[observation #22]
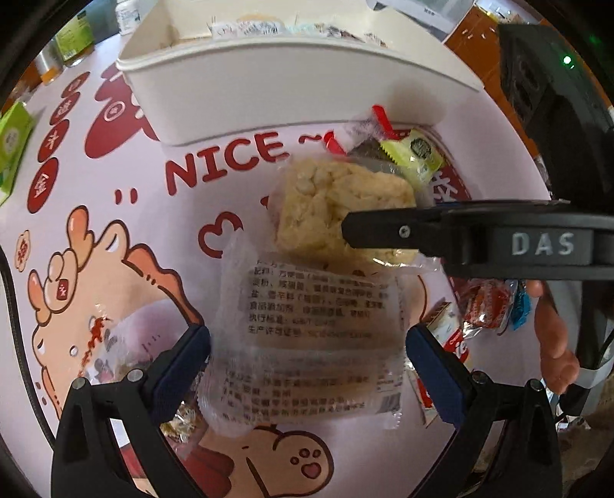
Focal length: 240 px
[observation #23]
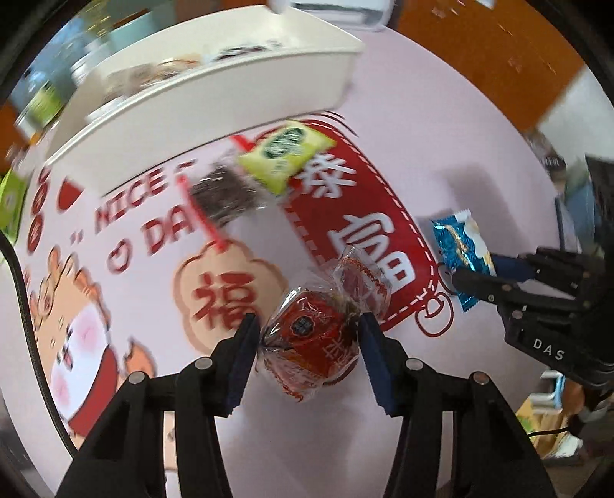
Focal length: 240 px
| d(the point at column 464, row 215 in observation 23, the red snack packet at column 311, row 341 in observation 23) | 15.2 centimetres |
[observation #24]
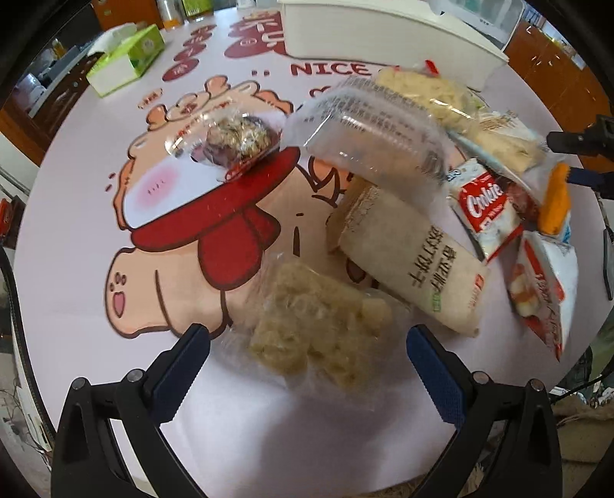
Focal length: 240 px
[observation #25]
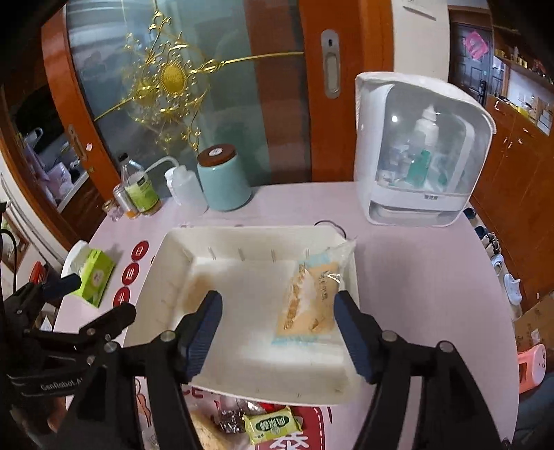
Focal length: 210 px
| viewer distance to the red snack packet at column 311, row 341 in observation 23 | 10.3 centimetres |
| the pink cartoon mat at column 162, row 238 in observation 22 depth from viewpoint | 13.1 centimetres |
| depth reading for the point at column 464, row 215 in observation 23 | 15.4 centimetres |
